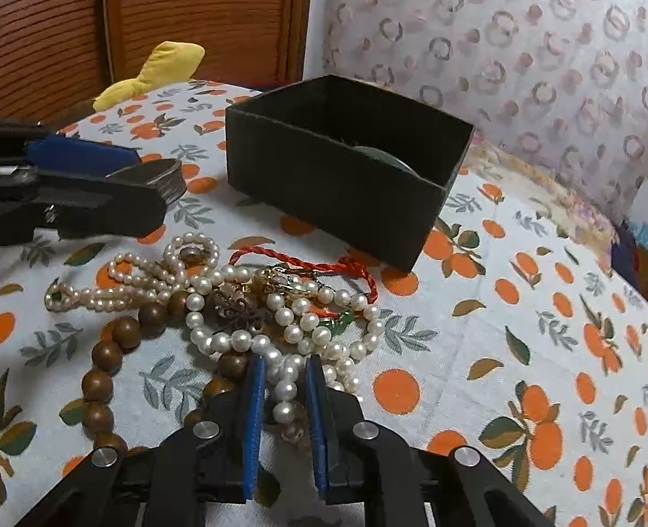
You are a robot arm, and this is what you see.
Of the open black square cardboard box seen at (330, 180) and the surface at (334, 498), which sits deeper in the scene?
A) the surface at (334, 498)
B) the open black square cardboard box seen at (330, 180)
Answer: B
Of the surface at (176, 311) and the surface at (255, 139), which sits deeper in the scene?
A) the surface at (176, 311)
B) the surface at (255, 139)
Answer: B
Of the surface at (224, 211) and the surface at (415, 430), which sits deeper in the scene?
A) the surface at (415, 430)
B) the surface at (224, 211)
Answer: B
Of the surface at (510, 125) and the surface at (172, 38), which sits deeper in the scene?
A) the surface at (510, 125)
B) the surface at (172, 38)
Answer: A
